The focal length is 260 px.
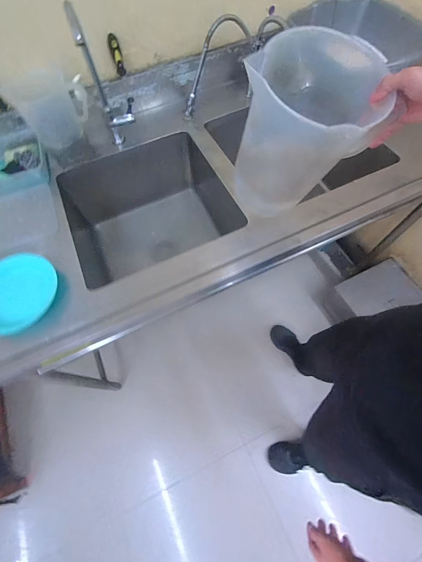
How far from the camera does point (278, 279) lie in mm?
1557

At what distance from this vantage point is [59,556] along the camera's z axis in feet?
3.920

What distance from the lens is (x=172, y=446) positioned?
138.6 cm

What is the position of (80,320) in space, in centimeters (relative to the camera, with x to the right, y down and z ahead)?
(-29.5, 8.7, 59.0)

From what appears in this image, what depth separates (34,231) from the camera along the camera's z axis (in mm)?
709

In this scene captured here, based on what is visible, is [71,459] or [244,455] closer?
[244,455]

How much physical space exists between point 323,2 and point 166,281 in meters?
1.095

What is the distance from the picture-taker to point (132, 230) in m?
1.087

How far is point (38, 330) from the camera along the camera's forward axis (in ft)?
1.921

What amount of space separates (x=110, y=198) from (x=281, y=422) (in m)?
1.271

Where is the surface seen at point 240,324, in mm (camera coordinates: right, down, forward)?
(169, 249, 1537)

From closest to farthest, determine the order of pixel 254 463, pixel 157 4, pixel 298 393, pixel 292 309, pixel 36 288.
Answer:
pixel 36 288, pixel 157 4, pixel 254 463, pixel 298 393, pixel 292 309

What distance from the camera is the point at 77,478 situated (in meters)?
1.448

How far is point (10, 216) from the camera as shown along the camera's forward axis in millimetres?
720

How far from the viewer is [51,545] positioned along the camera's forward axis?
4.002 ft

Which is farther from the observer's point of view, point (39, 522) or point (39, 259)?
point (39, 522)

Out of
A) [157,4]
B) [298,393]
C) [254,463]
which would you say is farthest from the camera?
[298,393]

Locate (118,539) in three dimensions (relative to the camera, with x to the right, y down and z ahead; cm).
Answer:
(-43.7, 121.5, 128.1)

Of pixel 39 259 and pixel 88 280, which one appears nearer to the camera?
pixel 39 259

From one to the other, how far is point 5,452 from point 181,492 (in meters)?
0.877

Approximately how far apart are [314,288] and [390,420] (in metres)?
1.066

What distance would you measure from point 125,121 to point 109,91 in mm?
106

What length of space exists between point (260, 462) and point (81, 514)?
933 mm
